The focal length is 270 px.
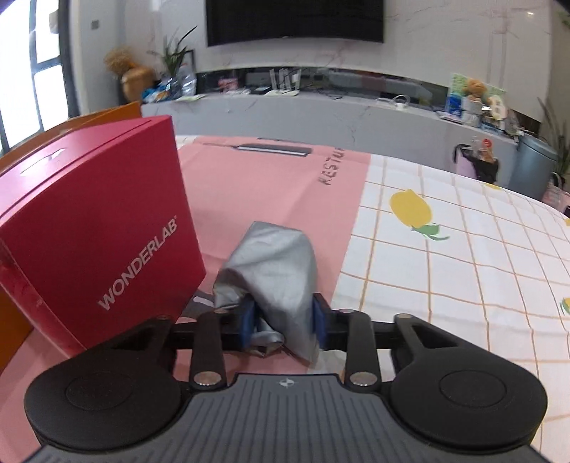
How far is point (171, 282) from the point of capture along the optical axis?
165 mm

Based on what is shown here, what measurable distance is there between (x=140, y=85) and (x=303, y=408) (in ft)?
8.076

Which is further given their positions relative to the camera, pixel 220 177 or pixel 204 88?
pixel 204 88

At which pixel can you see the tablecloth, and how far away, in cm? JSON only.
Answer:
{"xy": [271, 185], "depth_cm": 33.0}

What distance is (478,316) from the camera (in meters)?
0.177

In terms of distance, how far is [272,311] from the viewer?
130 millimetres

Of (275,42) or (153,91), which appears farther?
(153,91)

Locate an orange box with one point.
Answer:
(107, 114)

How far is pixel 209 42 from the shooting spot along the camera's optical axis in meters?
1.449

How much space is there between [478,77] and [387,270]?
1.703 m

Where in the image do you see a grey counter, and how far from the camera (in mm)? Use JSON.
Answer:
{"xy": [321, 114], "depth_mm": 1422}

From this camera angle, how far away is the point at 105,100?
186.5 centimetres

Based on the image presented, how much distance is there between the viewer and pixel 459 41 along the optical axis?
980 mm

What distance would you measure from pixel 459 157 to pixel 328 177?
1080 millimetres

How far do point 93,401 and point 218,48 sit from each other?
2121 millimetres

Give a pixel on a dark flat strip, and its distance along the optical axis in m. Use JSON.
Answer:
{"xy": [271, 150], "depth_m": 0.403}

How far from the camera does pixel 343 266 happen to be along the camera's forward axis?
0.749 feet

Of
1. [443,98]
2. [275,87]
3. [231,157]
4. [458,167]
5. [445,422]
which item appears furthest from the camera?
[275,87]

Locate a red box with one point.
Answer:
(96, 232)

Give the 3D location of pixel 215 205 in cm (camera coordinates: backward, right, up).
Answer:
(-30.2, -8.2, 3.7)

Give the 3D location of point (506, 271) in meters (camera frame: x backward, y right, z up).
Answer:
(-0.213, 0.239, -0.037)

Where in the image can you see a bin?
(534, 160)

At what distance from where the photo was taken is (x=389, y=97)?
4.674 feet
